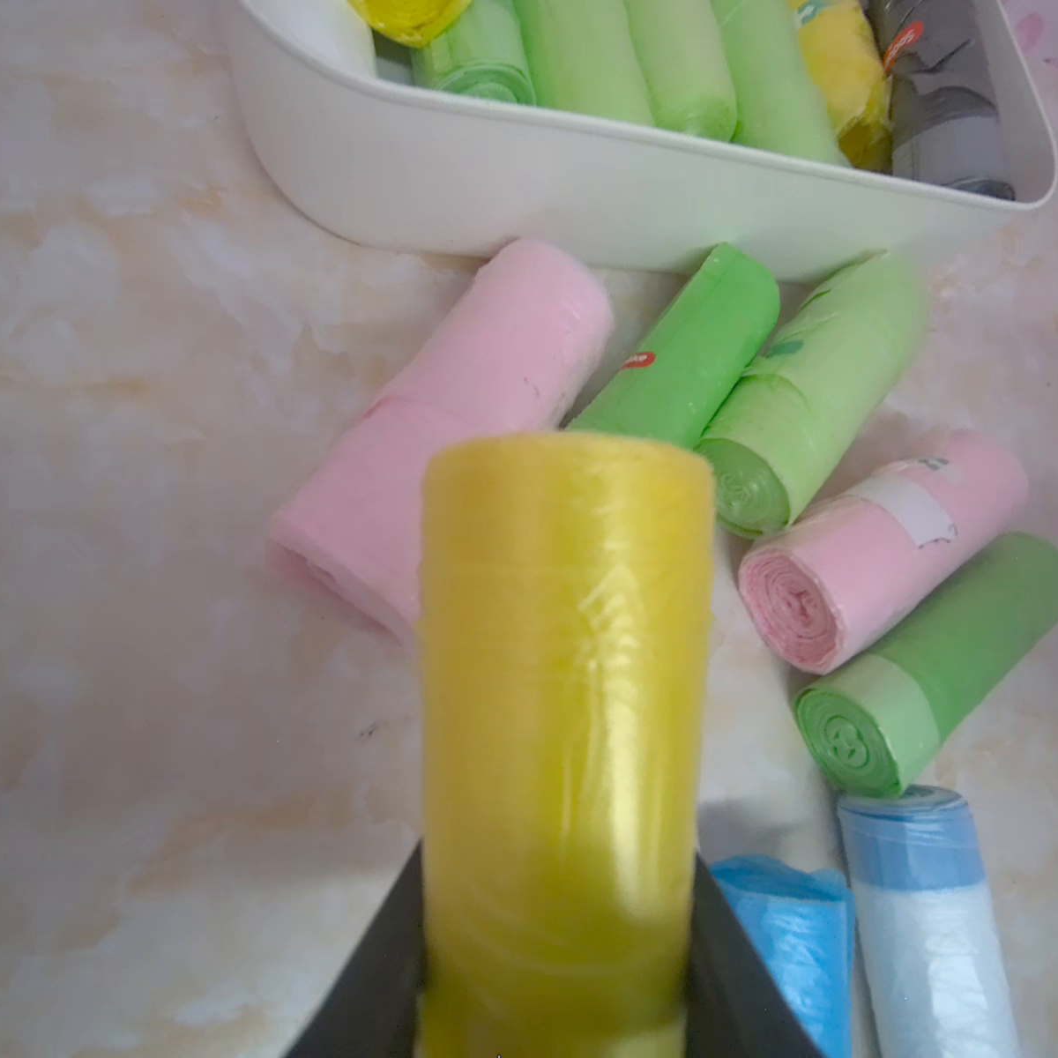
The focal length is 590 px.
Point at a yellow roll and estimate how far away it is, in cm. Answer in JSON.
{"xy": [563, 640], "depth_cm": 6.3}
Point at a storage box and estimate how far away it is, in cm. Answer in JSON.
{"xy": [552, 182], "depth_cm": 20.2}
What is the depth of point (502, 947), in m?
0.064
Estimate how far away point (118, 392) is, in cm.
18.6
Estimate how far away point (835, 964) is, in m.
0.181
